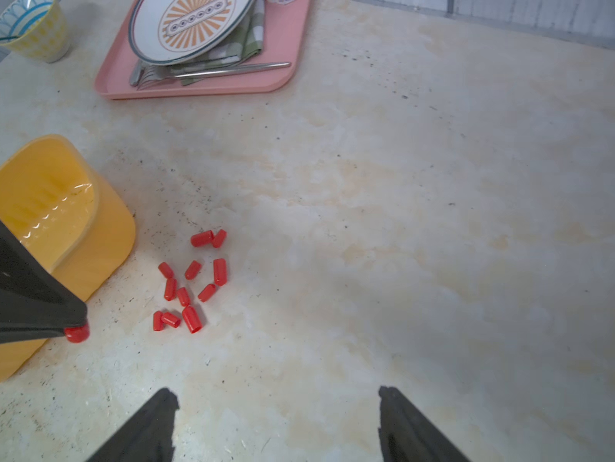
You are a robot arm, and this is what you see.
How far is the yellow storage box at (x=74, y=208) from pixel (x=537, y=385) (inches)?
Around 18.6 in.
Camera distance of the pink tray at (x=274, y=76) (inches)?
Looks like 12.7 in.
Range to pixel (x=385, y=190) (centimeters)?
The camera is 25.6 cm from pixel (x=385, y=190).
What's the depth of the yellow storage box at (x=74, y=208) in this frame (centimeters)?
That's 28.9 cm.
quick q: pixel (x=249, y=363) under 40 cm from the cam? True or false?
True.
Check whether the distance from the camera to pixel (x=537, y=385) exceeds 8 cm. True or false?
True.
